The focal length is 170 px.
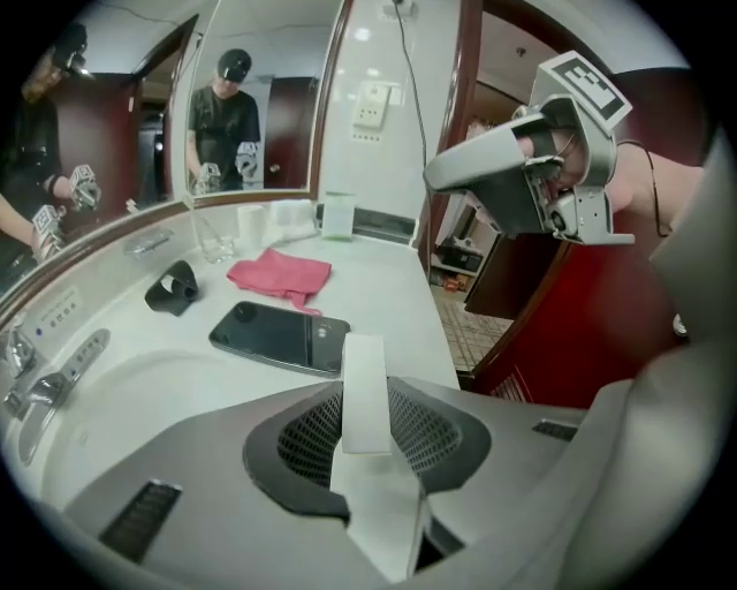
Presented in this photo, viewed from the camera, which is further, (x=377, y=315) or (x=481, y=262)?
(x=481, y=262)

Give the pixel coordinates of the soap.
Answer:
(365, 386)

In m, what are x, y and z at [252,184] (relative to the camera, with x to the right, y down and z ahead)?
(-0.312, -0.299, 0.394)

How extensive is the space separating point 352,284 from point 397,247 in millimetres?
309

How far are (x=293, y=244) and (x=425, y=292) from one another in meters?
0.365

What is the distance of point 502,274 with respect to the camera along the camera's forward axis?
58.16 inches

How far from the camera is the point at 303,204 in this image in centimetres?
48.3

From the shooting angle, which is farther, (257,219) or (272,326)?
(257,219)

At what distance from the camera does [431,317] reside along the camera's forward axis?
0.287 metres

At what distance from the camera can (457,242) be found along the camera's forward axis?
5.701 ft

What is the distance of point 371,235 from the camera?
1.920ft

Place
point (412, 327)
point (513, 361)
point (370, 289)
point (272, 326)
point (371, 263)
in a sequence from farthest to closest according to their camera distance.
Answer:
point (513, 361), point (371, 263), point (370, 289), point (412, 327), point (272, 326)

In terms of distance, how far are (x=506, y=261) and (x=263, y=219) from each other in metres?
1.934

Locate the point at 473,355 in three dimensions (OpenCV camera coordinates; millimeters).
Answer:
(888, 521, 1220)

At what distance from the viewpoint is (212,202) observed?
0.331 metres

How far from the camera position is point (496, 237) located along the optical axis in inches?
55.32

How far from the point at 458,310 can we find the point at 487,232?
2.940 ft

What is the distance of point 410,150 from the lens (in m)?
0.426
